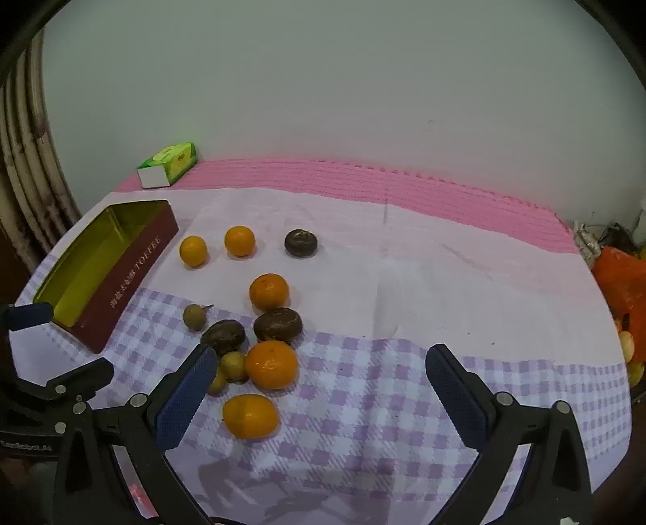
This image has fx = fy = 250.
I need the actual distance from the surface at (212, 148) to the surface at (470, 371), not the on-screen one. [inches] Leave out the unit.
25.3
How long would a straight line from the surface at (469, 276) to the surface at (513, 335) be? [inches] Leave out the unit.
3.7
Need depth of the surface at (370, 107) from the camera. [inches] Leave out the unit.
15.3
I'd like the distance from the camera to the surface at (498, 284). [inches] Leave out the unit.
10.4
